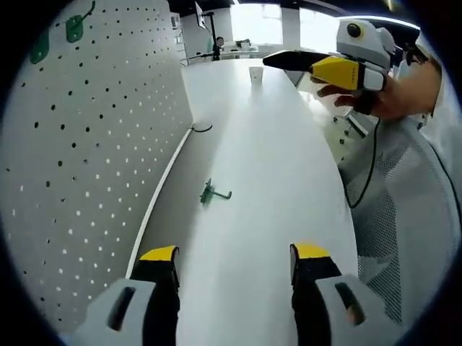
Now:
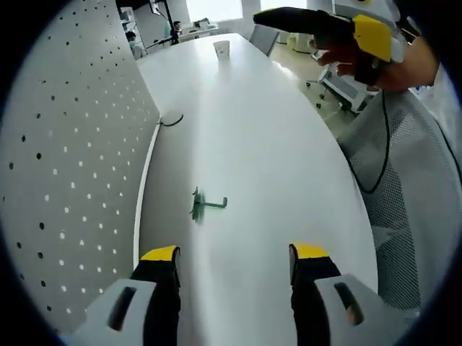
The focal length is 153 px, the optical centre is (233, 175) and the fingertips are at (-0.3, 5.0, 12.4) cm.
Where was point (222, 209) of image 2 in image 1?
[227, 200]
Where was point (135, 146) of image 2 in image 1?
[164, 146]
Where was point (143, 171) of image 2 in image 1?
[165, 171]
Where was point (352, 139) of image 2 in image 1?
[351, 165]
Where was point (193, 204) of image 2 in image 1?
[204, 190]
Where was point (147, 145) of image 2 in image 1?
[177, 144]
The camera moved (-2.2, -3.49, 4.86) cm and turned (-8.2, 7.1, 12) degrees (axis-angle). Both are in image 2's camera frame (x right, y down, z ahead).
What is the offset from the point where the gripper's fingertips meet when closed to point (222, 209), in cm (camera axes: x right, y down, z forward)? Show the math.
In image 1: (227, 200)
Lens distortion: small
With the camera's turn undone = (227, 200) rotated by (8.2, -7.1, -12) degrees = (211, 181)
Disparity in y = 181 - 209 = -28 px
Pixels from centre = 181 - 175 = 6 px
Depth = (focal length × move down - pixels from centre × move ahead) / disparity = (153 × (-3.49) - 6 × 4.86) / (-28) = (-533.97 - 29.16) / (-28) = -563.13 / (-28) = 20.1 cm
Right of the camera = (x - centre x) × depth / focal length = (222 - 233) × 20.1 / 153 = -1.4 cm
Down from the camera = (y - centre y) × depth / focal length = (209 - 175) × 20.1 / 153 = 4.5 cm
From the fingertips = (right, down, depth) - fingertips = (-1.4, 4.5, 20.1) - (-0.3, 5.0, 12.4) = (-1.1, -0.5, 7.7) cm
Between the fingers? no
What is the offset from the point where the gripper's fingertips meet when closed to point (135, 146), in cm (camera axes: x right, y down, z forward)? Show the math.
In image 1: (164, 146)
Lens distortion: too large to triangulate
Depth ≈ 21.3 cm
Right of the camera ≈ -16.3 cm
Down from the camera ≈ -4.8 cm
From the fingertips = (right, down, depth) - fingertips = (-16.3, -4.8, 21.3) - (-0.3, 5.0, 12.4) = (-16.0, -9.8, 8.9) cm
Between the fingers? no
